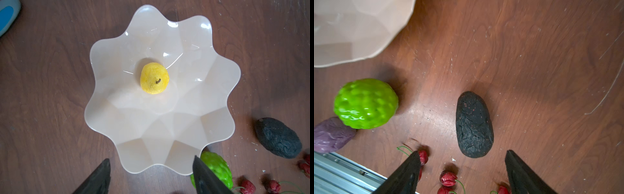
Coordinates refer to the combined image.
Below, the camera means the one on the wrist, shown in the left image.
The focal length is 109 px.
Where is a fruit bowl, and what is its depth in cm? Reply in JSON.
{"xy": [193, 42], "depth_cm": 20.9}
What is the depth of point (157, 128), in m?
0.23
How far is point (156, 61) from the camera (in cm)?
22.4
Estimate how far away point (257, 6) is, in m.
0.26
